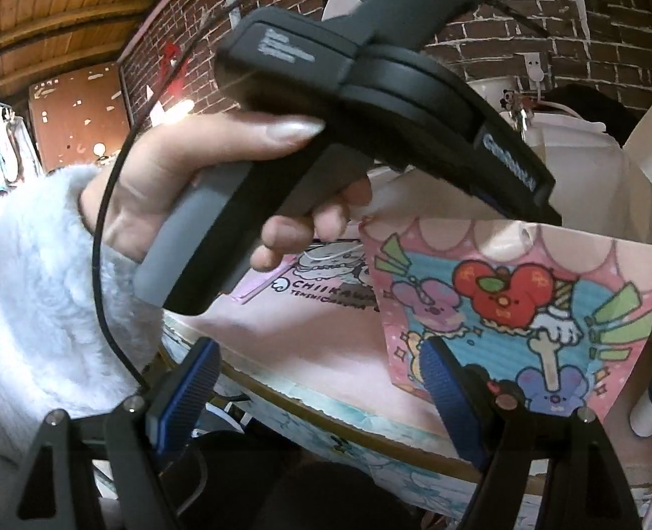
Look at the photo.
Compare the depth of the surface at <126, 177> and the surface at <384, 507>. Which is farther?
The surface at <384, 507>.

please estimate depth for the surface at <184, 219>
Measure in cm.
Approximately 11.2 cm.

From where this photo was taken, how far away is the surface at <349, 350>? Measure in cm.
Approximately 26.7 cm.

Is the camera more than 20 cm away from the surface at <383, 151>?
No.

